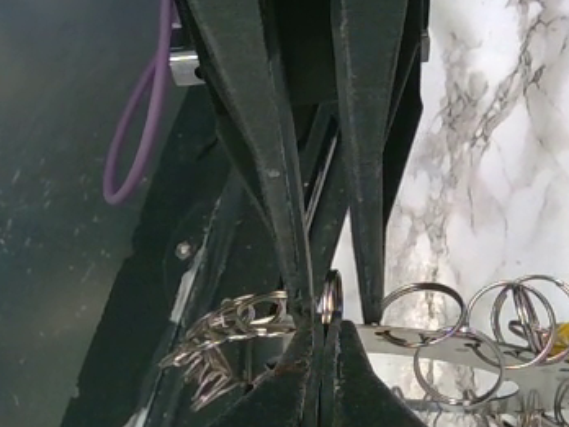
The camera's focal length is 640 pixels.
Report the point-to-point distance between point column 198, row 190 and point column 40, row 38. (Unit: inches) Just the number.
10.1
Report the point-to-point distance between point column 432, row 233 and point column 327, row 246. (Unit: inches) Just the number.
2.7
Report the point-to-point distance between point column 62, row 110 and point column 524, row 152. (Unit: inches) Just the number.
14.8
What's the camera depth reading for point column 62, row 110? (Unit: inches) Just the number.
22.1
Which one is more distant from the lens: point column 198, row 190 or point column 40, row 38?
point column 40, row 38
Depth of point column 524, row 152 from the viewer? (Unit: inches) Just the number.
15.1
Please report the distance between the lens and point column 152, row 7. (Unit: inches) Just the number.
22.4
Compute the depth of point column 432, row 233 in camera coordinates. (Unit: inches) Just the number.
15.2
